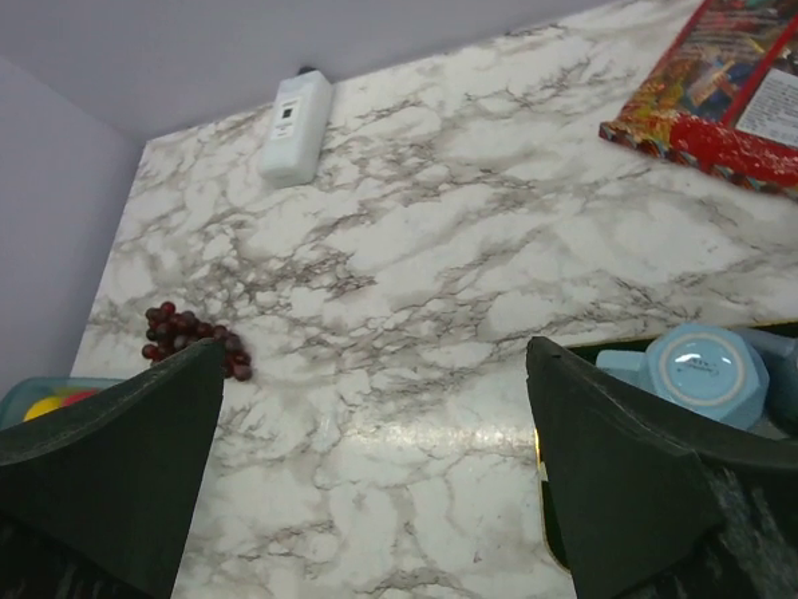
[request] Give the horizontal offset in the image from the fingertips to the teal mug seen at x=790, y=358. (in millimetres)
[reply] 260 millimetres right.
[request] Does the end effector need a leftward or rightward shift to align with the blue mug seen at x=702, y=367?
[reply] From what I can see, right.
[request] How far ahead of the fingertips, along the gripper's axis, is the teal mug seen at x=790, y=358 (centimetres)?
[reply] Something like 9.3 centimetres.
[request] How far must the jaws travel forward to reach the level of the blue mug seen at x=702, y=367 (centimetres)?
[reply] The blue mug seen at x=702, y=367: 8.7 centimetres.
